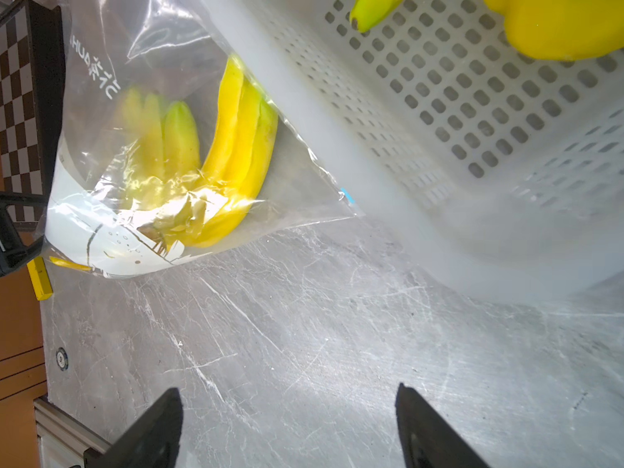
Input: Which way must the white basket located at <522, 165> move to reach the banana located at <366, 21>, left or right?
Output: Left
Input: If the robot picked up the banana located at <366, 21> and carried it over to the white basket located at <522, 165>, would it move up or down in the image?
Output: Down
